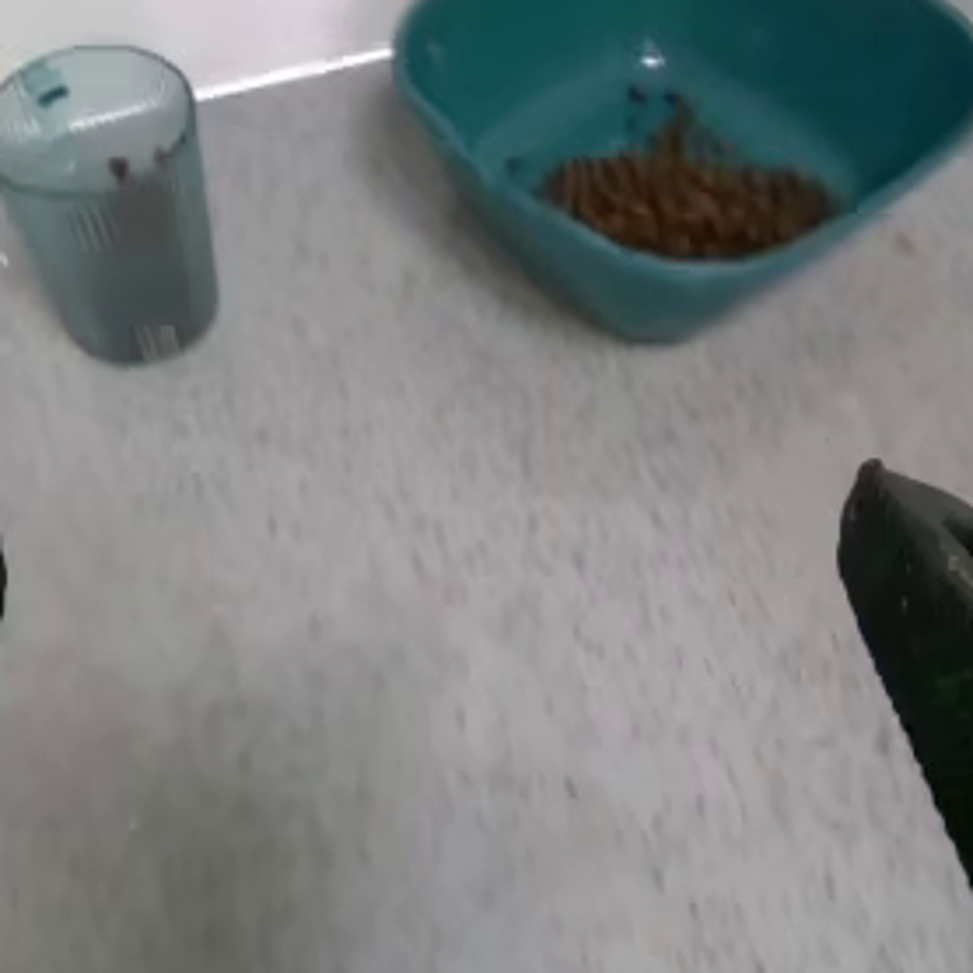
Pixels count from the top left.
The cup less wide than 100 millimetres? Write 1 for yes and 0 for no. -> 1
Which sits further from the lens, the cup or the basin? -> the basin
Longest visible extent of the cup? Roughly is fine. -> roughly 128 millimetres
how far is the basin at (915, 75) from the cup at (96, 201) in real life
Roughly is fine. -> roughly 346 millimetres
